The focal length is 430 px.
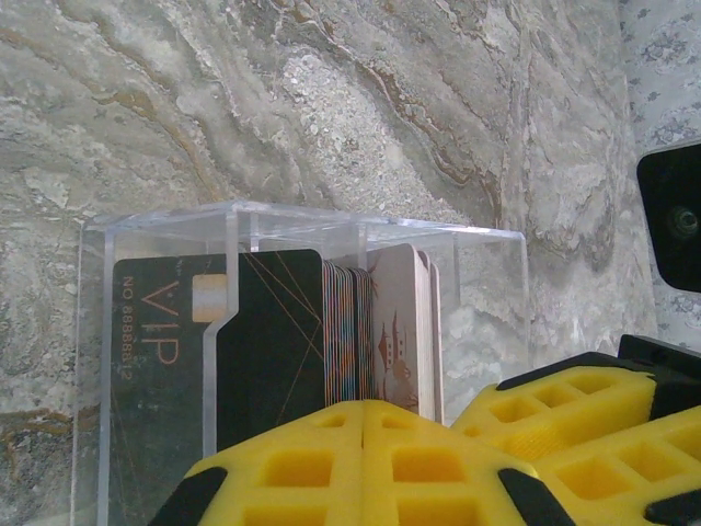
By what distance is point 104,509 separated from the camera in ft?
0.356

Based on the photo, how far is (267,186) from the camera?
0.151 metres

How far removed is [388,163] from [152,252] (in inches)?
4.47

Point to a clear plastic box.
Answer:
[482,274]

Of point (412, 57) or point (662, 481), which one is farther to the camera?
point (412, 57)

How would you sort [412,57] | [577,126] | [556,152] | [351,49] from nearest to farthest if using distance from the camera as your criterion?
1. [351,49]
2. [412,57]
3. [556,152]
4. [577,126]

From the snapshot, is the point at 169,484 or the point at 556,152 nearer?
the point at 169,484

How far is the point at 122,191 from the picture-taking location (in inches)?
4.63

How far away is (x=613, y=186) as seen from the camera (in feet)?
1.494

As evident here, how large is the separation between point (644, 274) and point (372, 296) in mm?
536

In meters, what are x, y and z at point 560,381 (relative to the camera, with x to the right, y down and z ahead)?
(0.054, 0.031, 0.113)

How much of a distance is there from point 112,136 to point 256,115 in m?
0.049

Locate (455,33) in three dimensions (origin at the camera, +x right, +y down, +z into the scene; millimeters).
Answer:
(58, -135, 250)

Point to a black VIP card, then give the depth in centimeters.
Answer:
[263,329], 9.6 centimeters

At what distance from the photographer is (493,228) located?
10.34 inches

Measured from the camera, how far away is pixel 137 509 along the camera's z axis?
0.106m

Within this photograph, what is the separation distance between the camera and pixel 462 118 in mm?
248

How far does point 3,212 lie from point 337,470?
97 mm

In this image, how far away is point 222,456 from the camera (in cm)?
6.6
